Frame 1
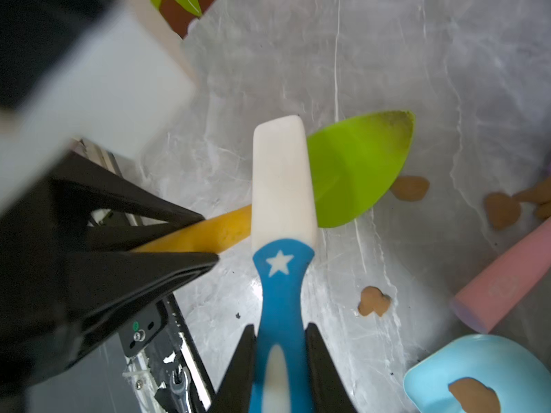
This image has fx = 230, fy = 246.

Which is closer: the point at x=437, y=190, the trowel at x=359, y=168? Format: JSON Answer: {"answer": "trowel at x=359, y=168"}
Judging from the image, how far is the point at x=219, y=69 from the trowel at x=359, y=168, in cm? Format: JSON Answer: {"answer_cm": 30.3}
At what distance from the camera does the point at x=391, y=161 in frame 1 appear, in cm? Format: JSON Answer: {"answer_cm": 15.1}
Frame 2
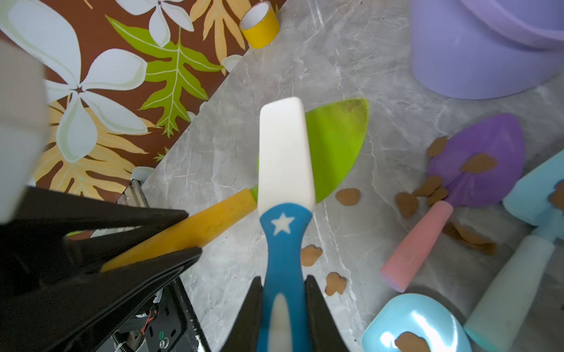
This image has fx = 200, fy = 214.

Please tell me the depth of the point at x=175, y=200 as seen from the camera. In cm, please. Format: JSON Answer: {"answer_cm": 43.4}
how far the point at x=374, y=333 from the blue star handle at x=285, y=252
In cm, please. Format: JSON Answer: {"answer_cm": 19.2}
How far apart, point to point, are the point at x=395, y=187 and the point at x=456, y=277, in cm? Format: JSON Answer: {"answer_cm": 10.3}
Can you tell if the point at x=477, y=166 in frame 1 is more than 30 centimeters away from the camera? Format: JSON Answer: {"answer": false}
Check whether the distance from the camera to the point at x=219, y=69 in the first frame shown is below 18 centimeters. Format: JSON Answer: {"answer": false}
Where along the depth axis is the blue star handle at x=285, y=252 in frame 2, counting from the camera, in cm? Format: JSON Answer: {"answer_cm": 9.0}
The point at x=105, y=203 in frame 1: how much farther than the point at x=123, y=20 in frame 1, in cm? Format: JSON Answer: {"answer_cm": 6.5}
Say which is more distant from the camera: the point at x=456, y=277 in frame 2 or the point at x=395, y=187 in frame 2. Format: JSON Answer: {"answer": "point at x=395, y=187 in frame 2"}
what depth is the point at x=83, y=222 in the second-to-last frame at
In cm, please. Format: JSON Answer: {"answer_cm": 10.6}
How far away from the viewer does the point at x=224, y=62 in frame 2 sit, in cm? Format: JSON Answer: {"answer_cm": 55.6}
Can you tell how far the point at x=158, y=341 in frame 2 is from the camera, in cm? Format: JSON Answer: {"answer_cm": 31.4}
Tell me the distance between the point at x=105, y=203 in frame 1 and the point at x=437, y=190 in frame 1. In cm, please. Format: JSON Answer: {"answer_cm": 24.7}
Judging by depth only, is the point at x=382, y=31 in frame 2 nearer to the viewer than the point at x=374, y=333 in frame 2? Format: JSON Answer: {"answer": false}
